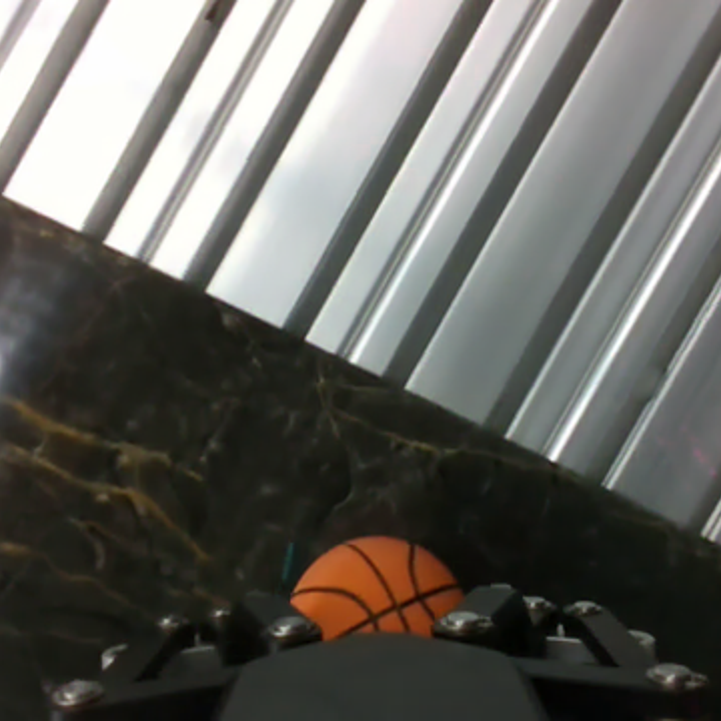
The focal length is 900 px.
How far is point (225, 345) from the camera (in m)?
0.323
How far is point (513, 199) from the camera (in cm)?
32.3
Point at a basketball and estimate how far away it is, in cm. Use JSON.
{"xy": [375, 587], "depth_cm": 27.1}
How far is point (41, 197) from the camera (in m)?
0.324
